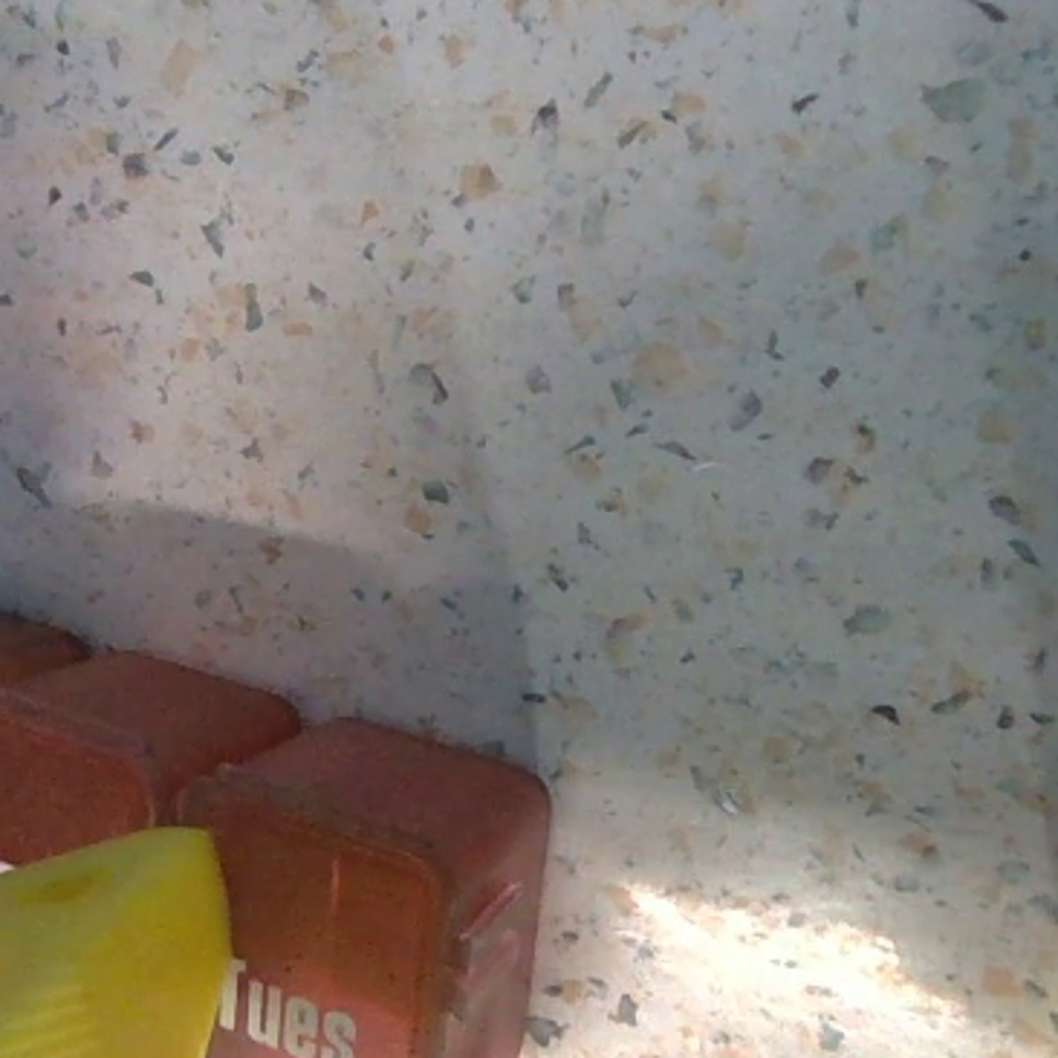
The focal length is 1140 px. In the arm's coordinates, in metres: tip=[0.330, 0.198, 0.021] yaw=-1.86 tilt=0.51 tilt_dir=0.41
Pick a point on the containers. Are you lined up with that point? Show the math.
Containers: at (359, 886)
Where the gripper would land: (694, 832)
Error right in the picture: about -0.021 m
Error up in the picture: about 0.002 m
Picture right, in the arm's axes = (cos(yaw), sin(yaw)) = (cos(-1.86), sin(-1.86)) = (-0.285, -0.958)
Picture up, in the arm's axes = (-sin(yaw), cos(yaw)) = (0.958, -0.285)
Move = error right * picture right + error up * picture up = -0.021 * (-0.285, -0.958) + 0.002 * (0.958, -0.285) = (0.008, 0.020) m
Target = tip + move = (0.330, 0.198) + (0.008, 0.020) = (0.338, 0.218) m
Distance to move = sqrt(0.008^2 + 0.020^2) = 0.022 m
Lined up (within 0.02 m)? 0.022 >= 0.02, so no
